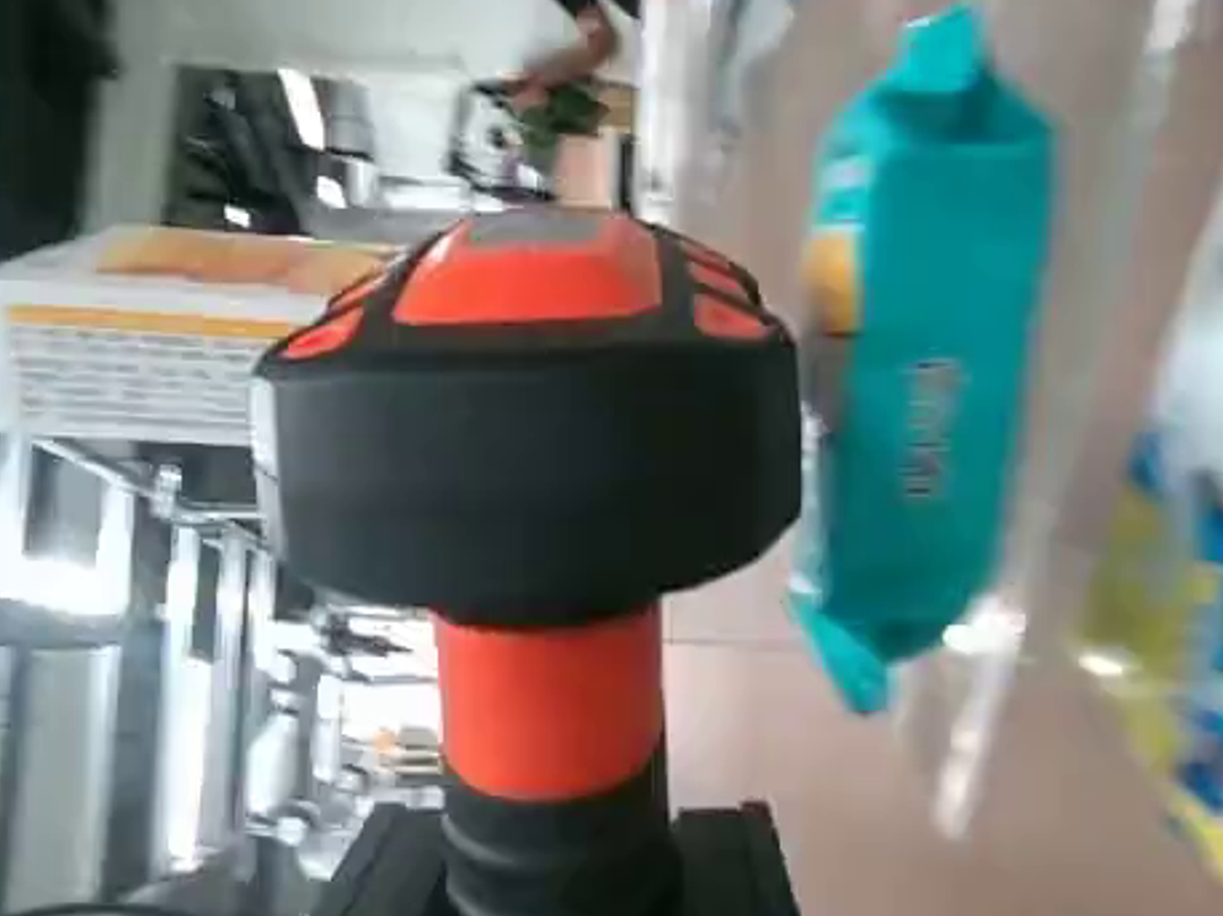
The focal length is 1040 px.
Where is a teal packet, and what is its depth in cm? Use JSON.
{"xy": [925, 252], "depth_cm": 17.1}
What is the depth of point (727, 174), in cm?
92.1
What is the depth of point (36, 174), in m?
5.154
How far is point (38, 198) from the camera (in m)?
5.213
